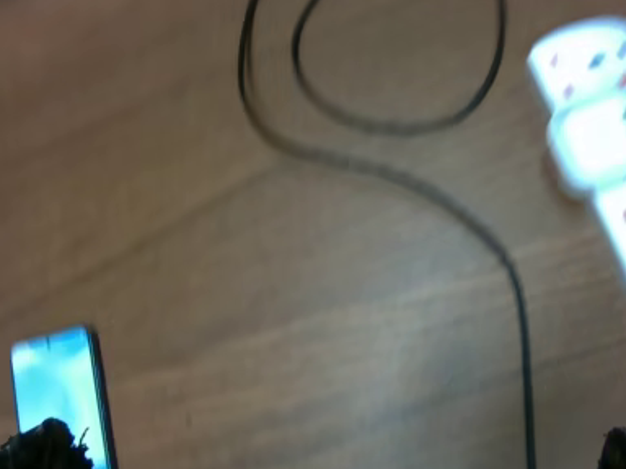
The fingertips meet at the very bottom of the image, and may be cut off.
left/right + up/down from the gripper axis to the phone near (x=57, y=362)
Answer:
22.6 centimetres to the left, then 17.2 centimetres down
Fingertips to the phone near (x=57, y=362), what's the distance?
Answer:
38.9 centimetres
